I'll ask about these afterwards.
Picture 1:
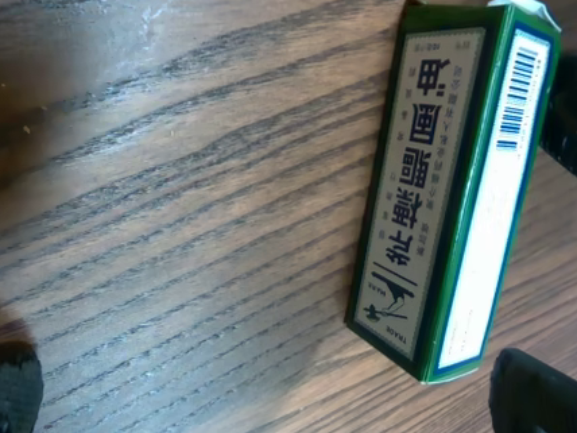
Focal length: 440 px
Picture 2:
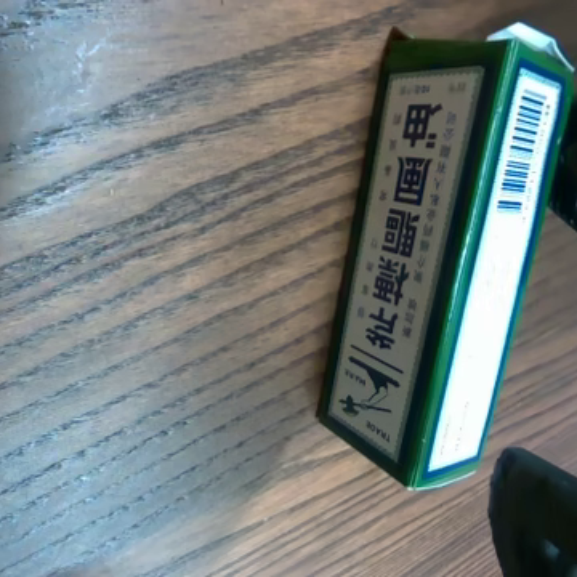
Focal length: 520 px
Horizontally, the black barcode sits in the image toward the right.
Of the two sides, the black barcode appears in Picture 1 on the right.
